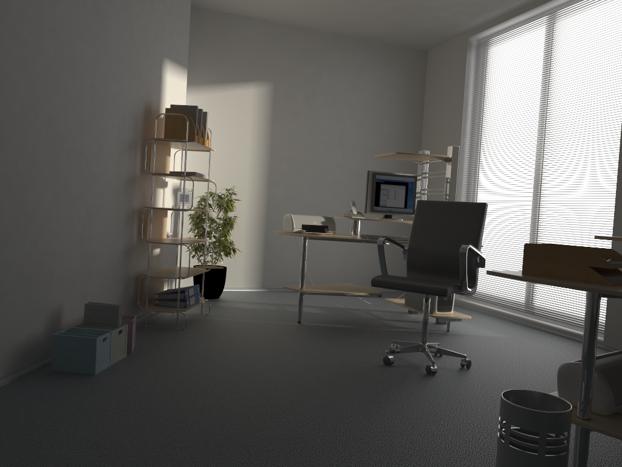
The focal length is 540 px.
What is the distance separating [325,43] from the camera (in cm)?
618

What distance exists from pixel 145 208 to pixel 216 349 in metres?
1.35

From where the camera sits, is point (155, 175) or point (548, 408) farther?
point (155, 175)

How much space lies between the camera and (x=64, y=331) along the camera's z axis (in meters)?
2.94

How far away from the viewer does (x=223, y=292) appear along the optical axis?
576cm

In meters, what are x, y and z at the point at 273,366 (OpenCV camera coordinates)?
(-0.22, 0.78, 3.15)

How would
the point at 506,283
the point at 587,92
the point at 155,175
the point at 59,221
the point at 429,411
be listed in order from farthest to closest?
the point at 506,283 → the point at 587,92 → the point at 155,175 → the point at 59,221 → the point at 429,411

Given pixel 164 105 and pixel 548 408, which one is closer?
pixel 548 408

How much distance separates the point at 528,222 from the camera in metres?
5.22

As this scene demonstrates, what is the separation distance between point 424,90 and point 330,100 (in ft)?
4.21

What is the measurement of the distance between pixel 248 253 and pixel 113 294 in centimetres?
239

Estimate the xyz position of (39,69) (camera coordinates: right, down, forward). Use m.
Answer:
(-1.38, -0.84, 2.74)

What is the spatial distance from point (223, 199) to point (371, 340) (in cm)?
233

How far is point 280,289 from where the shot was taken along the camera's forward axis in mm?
6142

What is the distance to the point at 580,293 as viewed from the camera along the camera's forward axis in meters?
4.46

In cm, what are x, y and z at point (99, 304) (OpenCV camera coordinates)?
(-123, 41, 312)

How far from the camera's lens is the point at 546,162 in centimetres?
503

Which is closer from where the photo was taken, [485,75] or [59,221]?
[59,221]

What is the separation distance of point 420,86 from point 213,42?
2.58m

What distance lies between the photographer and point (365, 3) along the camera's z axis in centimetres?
529

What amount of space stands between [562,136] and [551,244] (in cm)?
317

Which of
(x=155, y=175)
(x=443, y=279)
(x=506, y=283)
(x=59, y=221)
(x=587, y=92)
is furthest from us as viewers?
(x=506, y=283)

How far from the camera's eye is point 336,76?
6.26m
